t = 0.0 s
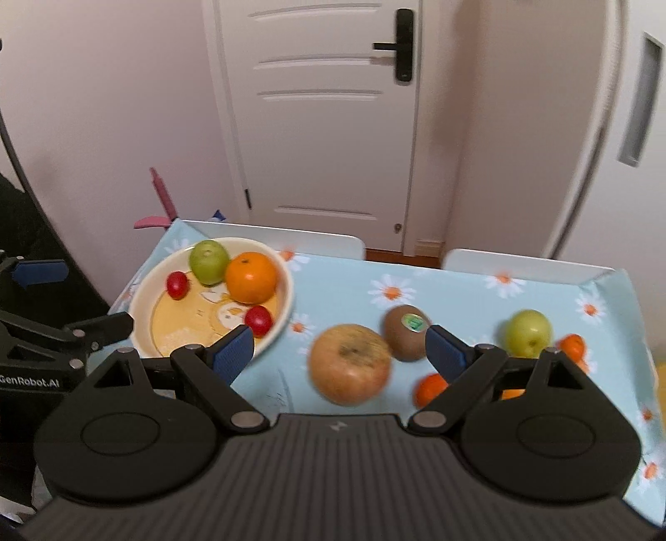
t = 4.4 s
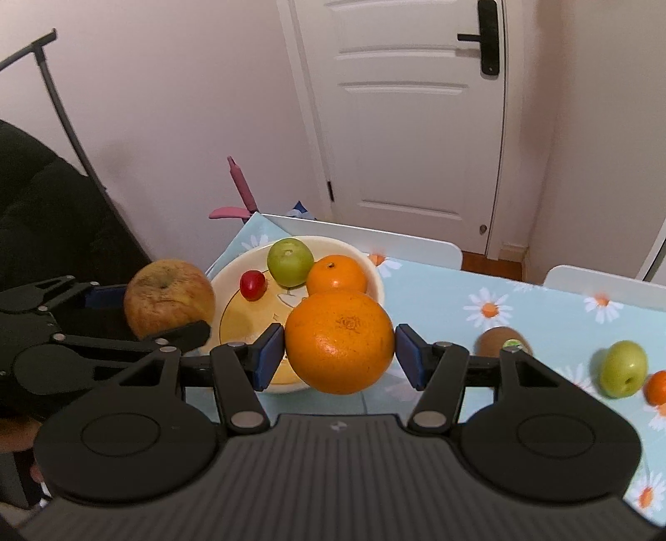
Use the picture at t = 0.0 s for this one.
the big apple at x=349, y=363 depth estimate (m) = 0.232
